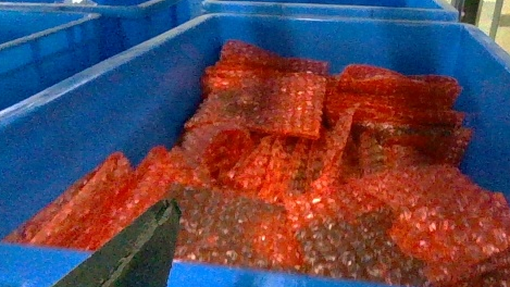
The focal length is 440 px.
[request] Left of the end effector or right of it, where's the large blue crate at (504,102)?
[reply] right
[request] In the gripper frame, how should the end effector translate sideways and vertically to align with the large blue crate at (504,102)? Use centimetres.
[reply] right 15.4; down 11.2
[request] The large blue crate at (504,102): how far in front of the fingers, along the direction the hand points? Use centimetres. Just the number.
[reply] 25.8
